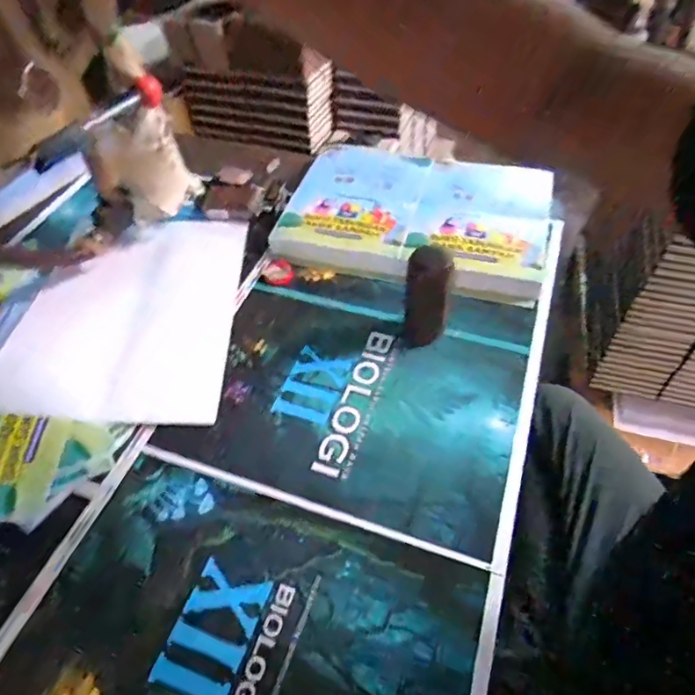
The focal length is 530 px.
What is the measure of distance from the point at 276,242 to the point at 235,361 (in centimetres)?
17.4

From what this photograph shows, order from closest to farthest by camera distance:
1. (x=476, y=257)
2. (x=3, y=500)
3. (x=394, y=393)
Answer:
(x=3, y=500), (x=394, y=393), (x=476, y=257)

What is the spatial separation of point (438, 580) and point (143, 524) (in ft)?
0.77

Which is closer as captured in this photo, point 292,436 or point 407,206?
point 292,436

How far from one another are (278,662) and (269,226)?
459 millimetres

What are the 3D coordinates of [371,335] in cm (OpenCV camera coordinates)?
(2.4, -1.3, 53.9)

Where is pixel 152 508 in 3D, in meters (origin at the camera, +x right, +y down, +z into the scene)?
(-0.159, 0.131, 0.430)

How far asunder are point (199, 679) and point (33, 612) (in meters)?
0.13

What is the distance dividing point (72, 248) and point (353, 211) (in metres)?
0.33

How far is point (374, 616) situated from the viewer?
14.78 inches

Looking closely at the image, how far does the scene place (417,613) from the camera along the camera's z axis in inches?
14.76

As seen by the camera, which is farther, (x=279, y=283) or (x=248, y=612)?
(x=279, y=283)

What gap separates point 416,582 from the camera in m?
0.39

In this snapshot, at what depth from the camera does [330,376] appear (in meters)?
0.51

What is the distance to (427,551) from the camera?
0.40m

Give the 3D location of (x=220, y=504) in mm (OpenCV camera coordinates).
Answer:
(-104, 128, 430)

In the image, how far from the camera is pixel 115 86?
1.686 ft

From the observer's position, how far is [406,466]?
45.2 centimetres

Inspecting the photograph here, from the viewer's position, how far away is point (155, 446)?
1.526 ft

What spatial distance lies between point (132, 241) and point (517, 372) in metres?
0.47

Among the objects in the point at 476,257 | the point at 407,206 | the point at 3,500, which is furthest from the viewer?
the point at 407,206

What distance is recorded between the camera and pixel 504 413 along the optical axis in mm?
481

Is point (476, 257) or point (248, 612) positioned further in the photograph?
point (476, 257)
